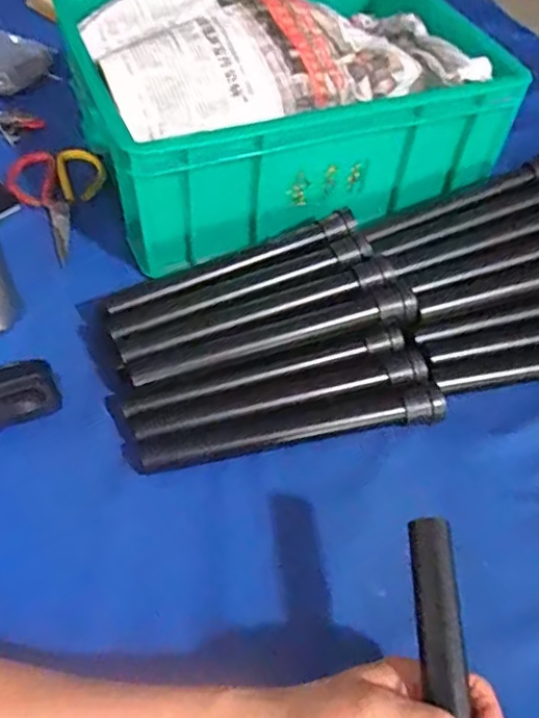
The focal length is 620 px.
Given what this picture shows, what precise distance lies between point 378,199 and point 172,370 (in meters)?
0.30

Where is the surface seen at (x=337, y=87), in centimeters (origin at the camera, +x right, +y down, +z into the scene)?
(6.4, -25.2, 60.3)

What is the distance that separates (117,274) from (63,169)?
186 mm

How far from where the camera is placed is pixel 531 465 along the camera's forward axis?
500 mm

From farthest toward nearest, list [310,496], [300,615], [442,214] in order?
[442,214]
[310,496]
[300,615]

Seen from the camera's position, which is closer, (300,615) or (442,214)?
(300,615)

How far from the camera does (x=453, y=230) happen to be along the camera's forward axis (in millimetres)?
614

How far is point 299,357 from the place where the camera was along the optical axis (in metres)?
0.53

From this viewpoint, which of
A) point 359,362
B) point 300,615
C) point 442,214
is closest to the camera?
point 300,615

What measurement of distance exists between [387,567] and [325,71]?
45.1cm

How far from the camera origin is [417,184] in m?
0.65

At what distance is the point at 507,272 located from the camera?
581 mm

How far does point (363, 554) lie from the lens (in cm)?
44.0

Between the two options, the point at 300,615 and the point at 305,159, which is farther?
the point at 305,159

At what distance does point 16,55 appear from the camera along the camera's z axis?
807 millimetres

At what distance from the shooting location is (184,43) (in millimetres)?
588

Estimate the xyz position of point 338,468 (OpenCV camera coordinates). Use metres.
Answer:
(0.054, 0.087, 0.481)

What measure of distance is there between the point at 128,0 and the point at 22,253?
0.901 feet

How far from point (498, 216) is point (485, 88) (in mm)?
116

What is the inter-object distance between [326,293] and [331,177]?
0.13 m

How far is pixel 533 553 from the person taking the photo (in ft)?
1.47

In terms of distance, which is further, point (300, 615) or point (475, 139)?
point (475, 139)

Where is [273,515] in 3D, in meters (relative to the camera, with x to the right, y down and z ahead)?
(0.003, 0.120, 0.464)
